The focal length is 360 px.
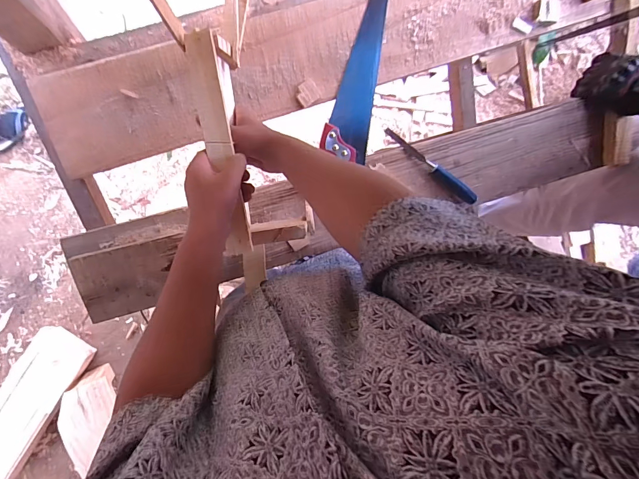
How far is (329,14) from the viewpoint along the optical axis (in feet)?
2.191

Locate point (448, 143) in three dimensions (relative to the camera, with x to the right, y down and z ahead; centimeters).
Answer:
(25.8, -19.6, 76.4)

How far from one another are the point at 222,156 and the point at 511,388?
0.422 m

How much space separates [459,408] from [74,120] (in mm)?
674

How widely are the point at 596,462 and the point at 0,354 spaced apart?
5.602 ft

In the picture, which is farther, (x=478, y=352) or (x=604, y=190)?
(x=604, y=190)

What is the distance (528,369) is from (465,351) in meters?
0.028

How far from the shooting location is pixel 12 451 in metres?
1.126

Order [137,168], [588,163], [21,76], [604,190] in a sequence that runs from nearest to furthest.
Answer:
[21,76] < [588,163] < [604,190] < [137,168]

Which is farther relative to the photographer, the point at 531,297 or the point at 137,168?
the point at 137,168

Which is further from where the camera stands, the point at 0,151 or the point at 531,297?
the point at 0,151

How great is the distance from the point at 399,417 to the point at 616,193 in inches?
39.79

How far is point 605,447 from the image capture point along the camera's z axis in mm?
153

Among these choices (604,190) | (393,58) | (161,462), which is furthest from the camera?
(604,190)

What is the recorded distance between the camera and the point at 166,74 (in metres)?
0.595

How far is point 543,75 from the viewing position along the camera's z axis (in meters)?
1.795

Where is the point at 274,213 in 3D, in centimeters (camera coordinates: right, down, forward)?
(-8.9, -5.0, 67.8)

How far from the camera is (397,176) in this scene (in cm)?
73.4

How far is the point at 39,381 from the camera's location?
1143mm

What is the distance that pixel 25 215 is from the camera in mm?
1355

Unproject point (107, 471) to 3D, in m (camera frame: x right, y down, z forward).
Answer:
(-0.164, 0.179, 0.261)

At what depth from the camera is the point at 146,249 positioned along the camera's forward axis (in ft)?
1.946

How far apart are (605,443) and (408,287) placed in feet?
0.513
